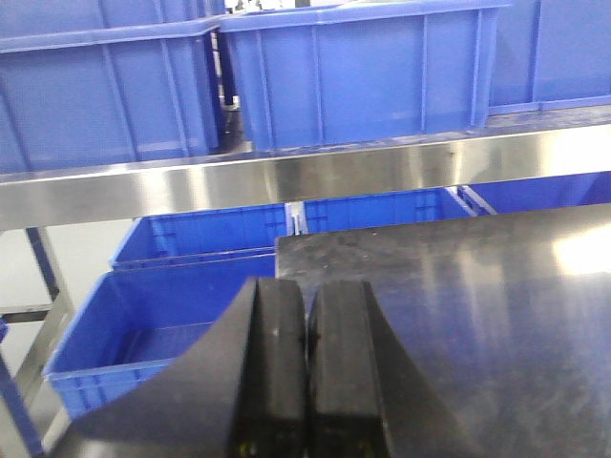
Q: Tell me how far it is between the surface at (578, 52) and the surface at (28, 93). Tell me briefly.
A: 0.739 metres or so.
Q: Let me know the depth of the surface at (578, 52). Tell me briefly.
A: 0.688 metres or so.
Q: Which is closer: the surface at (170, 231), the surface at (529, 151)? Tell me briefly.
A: Looks like the surface at (529, 151).
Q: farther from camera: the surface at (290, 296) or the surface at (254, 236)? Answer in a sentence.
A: The surface at (254, 236) is more distant.
